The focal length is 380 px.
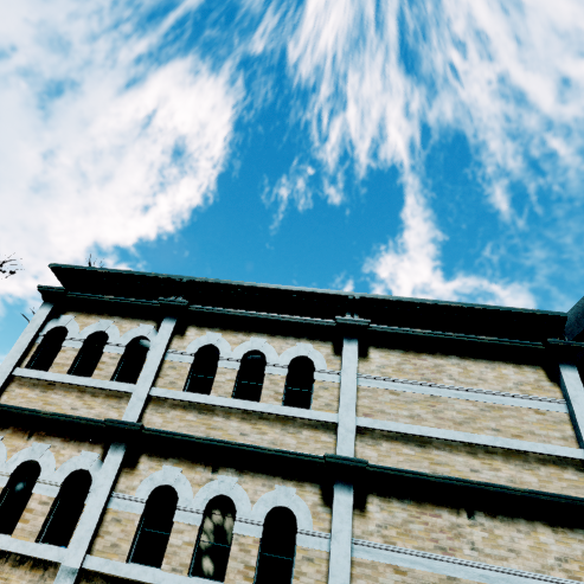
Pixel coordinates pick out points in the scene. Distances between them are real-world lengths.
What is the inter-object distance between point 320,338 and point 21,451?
6.01 metres

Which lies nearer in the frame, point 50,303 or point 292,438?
point 292,438

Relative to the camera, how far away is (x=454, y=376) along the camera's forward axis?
24.5 feet

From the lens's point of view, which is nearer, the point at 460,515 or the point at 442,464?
the point at 460,515

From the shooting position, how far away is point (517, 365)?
7.64 metres

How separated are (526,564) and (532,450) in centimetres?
172

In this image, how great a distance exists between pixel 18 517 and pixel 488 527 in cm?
756

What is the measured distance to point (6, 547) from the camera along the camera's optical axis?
5.36 meters

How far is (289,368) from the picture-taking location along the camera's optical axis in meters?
7.72

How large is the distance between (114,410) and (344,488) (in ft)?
14.5

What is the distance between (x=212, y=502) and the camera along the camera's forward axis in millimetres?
6077

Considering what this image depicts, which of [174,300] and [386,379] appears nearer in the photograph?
[386,379]

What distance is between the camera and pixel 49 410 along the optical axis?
22.6 ft

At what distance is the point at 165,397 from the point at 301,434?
105 inches

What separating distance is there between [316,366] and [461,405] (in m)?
2.71

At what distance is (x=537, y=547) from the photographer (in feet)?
18.6

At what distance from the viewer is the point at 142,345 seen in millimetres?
8070

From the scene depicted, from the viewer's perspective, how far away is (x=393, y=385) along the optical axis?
731cm

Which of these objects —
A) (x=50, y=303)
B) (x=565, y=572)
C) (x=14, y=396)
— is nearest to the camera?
(x=565, y=572)

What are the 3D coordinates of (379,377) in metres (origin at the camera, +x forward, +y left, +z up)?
(7.39, -1.67, -1.71)

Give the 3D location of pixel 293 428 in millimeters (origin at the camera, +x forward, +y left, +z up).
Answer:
(6751, -1, -2518)

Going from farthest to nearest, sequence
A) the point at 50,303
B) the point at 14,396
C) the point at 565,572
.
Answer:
the point at 50,303, the point at 14,396, the point at 565,572

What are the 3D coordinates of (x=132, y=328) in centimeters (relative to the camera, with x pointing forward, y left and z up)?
(815, 357, -88)
